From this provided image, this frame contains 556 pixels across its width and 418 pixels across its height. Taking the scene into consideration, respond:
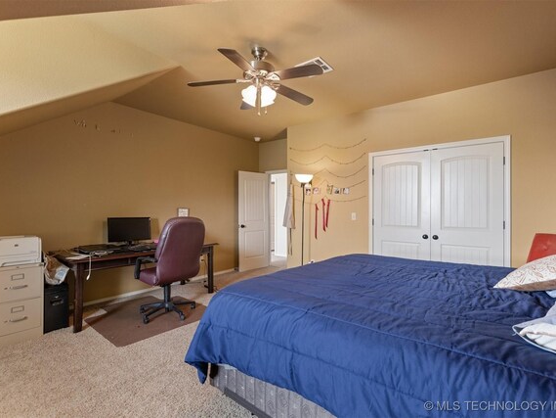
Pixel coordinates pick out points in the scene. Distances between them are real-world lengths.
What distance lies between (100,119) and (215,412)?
3.74 m

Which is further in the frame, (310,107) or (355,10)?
(310,107)

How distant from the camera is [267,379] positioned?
142cm

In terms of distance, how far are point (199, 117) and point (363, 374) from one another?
14.1ft

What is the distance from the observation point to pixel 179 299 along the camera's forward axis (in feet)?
12.8

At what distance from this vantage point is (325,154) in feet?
14.9

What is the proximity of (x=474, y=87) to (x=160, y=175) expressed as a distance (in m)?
4.36

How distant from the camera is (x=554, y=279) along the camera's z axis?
54.4 inches

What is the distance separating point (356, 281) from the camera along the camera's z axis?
1.89 m

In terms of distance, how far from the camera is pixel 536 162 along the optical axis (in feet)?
9.49

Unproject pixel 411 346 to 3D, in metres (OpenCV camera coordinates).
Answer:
(0.49, 0.50, 1.03)

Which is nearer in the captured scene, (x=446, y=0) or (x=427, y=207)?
(x=446, y=0)

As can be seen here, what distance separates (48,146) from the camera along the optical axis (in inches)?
136

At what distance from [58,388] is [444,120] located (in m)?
4.49

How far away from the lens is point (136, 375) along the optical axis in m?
2.19

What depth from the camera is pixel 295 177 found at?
480 cm

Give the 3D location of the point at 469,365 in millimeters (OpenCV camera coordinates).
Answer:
(632, 515, 916)

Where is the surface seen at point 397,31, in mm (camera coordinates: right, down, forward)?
(943, -1394, 2218)

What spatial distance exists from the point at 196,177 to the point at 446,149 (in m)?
3.80

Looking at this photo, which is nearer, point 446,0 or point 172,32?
point 446,0

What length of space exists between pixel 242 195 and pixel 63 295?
3181 millimetres

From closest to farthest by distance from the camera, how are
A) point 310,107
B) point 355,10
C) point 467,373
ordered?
1. point 467,373
2. point 355,10
3. point 310,107

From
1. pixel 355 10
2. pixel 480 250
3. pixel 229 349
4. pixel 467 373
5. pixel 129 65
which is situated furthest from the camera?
pixel 480 250
